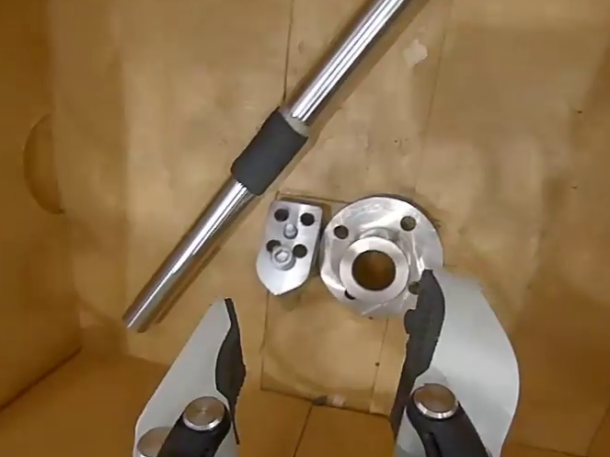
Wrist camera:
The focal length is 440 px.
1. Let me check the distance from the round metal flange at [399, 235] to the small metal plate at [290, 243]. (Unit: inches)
Close to 1.9 inches.
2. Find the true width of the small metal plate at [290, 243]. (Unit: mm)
I'd say 24 millimetres.
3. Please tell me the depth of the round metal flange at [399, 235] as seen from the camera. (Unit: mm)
The depth is 187 millimetres.
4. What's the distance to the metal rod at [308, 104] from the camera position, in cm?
The camera is 17.3 centimetres from the metal rod at [308, 104].
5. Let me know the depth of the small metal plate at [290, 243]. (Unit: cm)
19.3 centimetres, roughly.
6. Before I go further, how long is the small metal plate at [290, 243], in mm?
Around 43 millimetres long.
